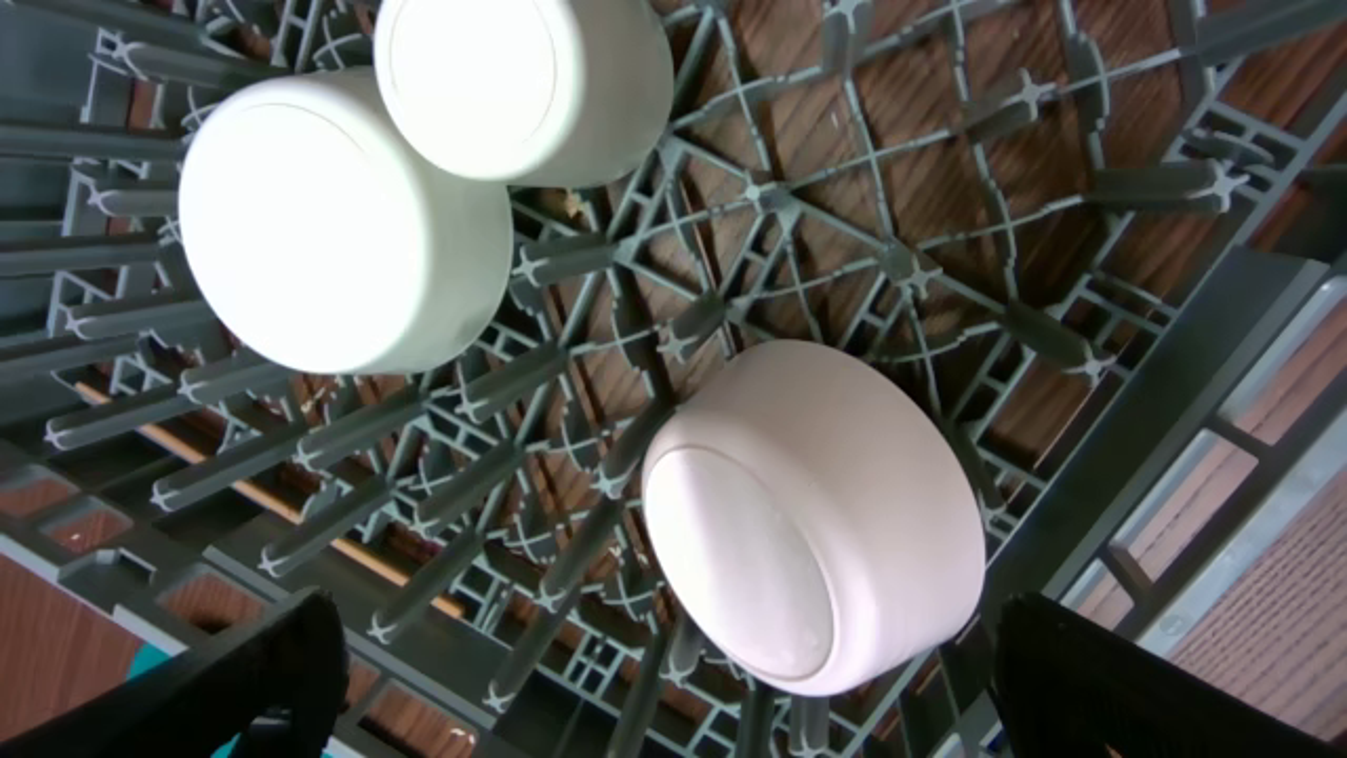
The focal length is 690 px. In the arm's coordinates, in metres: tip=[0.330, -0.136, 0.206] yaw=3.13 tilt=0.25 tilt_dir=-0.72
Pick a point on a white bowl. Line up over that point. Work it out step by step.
White bowl: pixel (815, 523)
Where the gripper would land: (747, 385)
Error right in the image ≈ 0.022 m
Error up in the image ≈ -0.028 m
Image right, in the arm's axes = (cos(yaw), sin(yaw)) = (cos(3.13), sin(3.13)) = (-1.000, 0.012)
Image up, in the arm's axes = (-sin(yaw), cos(yaw)) = (-0.012, -1.000)
Move = error right × image right + error up × image up = 0.022 × (-1.000, 0.012) + (-0.028) × (-0.012, -1.000) = (-0.022, 0.028) m
Goal = tip + move = (0.330, -0.136) + (-0.022, 0.028) = (0.308, -0.108) m
Length of the move = √((-0.022)² + 0.028²) = 0.036 m
Already lined up (within 0.02 m)? 0.036 ≥ 0.02, so no
